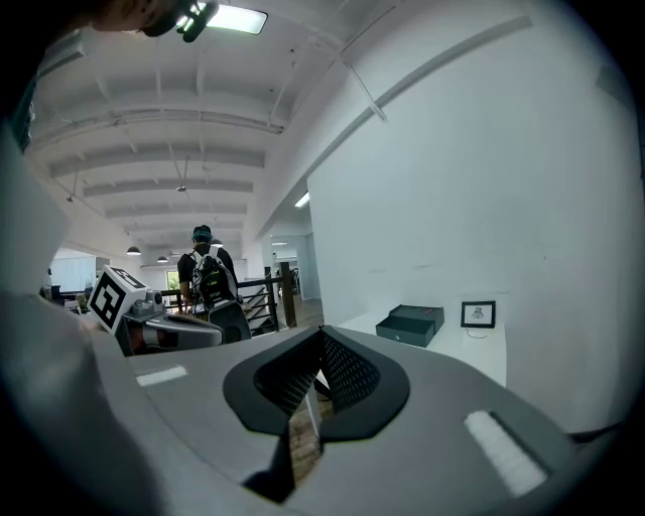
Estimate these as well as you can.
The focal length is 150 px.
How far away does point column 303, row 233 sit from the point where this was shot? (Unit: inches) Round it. About 171in.
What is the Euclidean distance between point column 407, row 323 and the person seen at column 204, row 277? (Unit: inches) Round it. About 53in.
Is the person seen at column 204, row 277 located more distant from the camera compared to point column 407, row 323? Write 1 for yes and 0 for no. 1
